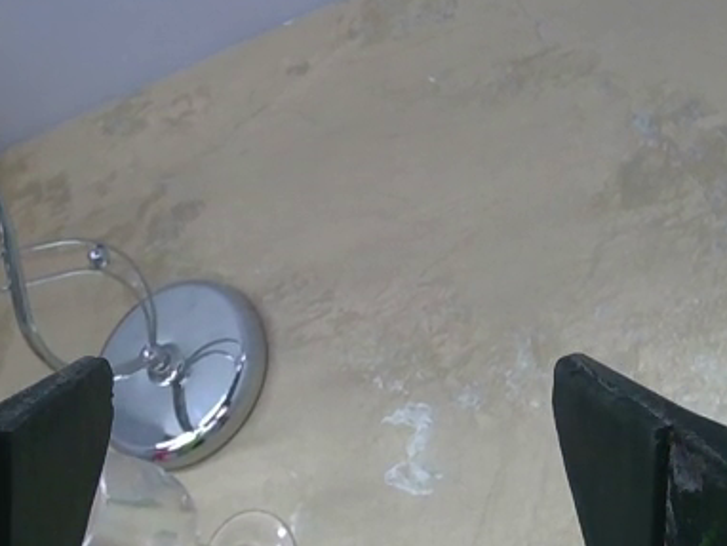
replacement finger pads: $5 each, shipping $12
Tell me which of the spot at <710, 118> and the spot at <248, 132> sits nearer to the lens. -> The spot at <710, 118>
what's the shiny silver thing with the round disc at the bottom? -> It's a chrome-looking metal stand with curved wire arms.
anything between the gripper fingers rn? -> no, nothing held
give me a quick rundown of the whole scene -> The wrist camera looks down at a worn tan surface with pale scuffs and darker patches, with a plain grayish-lavender area at the top left. A shiny metal stand with a round base and curved wire arms is on the left, with clear glass-like items below it. Two dark gripper fingers show at the lower left and right edges.
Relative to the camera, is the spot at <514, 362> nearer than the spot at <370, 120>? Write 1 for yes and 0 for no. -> 1
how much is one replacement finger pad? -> One replacement finger pad is $5.
